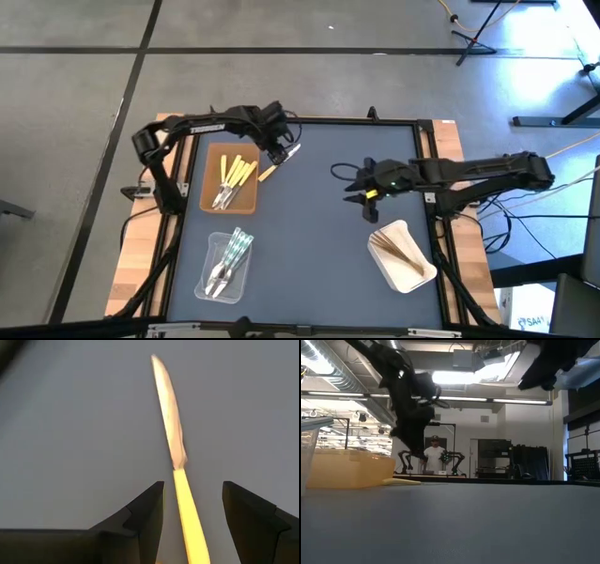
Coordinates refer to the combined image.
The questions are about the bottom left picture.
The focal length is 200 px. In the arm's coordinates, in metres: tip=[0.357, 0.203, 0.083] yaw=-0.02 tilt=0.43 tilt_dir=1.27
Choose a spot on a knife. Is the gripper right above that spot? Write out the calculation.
Knife: at (177, 464)
Going straight down, the gripper lands at: (174, 479)
Error right in the picture ≈ 0.003 m
Error up in the picture ≈ 0.014 m
Picture right, in the arm's axes = (cos(yaw), sin(yaw)) = (cos(-0.02), sin(-0.02)) = (1.000, -0.020)
Picture up, in the arm's axes = (-sin(yaw), cos(yaw)) = (0.020, 1.000)
Move = error right × picture right + error up × picture up = 0.003 × (1.000, -0.020) + 0.014 × (0.020, 1.000) = (0.003, 0.014) m
Target = tip + move = (0.357, 0.203) + (0.003, 0.014) = (0.360, 0.217) m
Distance to move = √(0.003² + 0.014²) = 0.014 m
Lined up (within 0.02 m)? 0.014 < 0.02, so yes
